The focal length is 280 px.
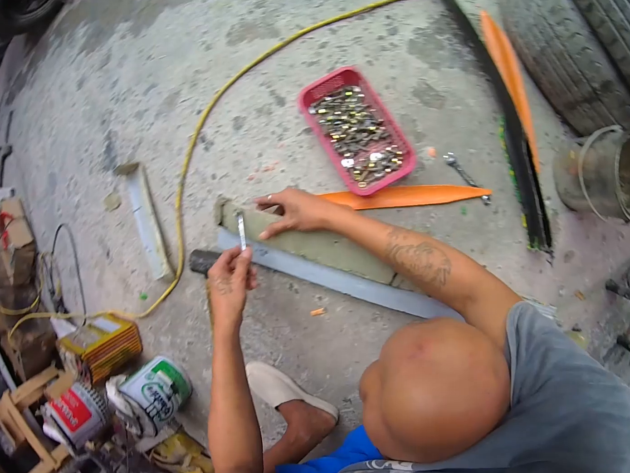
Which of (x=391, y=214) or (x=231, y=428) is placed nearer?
(x=231, y=428)

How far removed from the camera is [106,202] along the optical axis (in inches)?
25.88

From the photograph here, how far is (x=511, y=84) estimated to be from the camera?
1.366 ft

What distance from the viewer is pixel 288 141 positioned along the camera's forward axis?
533 millimetres

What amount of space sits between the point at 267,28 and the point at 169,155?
1.234ft

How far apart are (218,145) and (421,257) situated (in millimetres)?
468

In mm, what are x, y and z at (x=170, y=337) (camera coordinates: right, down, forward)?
(-413, 279, 676)

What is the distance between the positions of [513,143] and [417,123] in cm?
20.8

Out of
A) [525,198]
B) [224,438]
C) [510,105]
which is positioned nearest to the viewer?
[224,438]

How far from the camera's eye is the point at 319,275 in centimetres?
51.9

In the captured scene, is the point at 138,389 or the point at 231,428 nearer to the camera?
the point at 231,428

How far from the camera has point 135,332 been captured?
675 mm

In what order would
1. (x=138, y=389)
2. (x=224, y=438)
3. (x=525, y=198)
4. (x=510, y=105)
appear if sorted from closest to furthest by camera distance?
1. (x=224, y=438)
2. (x=510, y=105)
3. (x=525, y=198)
4. (x=138, y=389)

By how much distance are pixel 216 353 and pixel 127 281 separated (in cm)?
51.6

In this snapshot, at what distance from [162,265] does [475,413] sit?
2.183 feet

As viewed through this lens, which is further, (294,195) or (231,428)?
(294,195)

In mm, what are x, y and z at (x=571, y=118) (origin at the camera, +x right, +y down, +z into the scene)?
(538, -262, 360)

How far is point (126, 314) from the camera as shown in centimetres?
70.0

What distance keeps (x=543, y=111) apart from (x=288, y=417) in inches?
35.51

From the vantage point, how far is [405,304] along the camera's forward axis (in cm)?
48.5

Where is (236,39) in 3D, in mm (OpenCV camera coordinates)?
(-194, -463, 517)

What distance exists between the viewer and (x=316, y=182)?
1.743 feet

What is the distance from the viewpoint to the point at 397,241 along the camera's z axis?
0.36 meters
